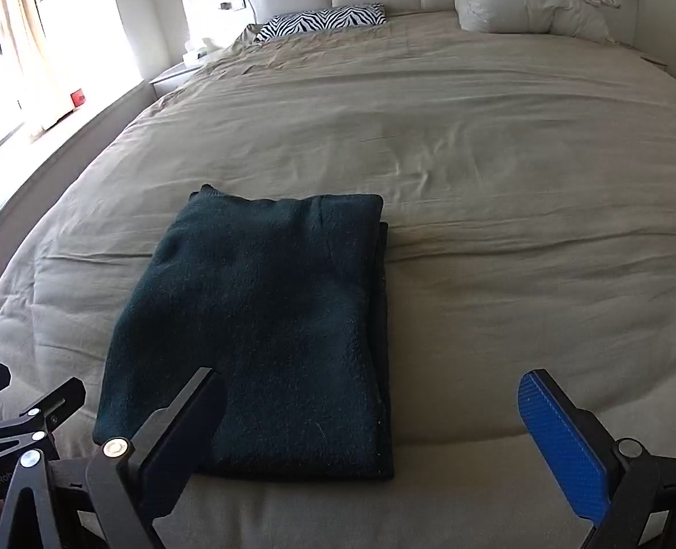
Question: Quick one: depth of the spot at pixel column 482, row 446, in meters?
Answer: The spot at pixel column 482, row 446 sits about 0.194 meters away.

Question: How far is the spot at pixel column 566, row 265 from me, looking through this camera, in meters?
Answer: About 0.278 meters.

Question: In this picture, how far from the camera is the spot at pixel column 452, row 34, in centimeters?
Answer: It's roughly 107.0 centimeters from the lens.

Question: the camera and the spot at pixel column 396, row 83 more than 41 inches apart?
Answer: No

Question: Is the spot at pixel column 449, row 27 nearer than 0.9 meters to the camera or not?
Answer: No

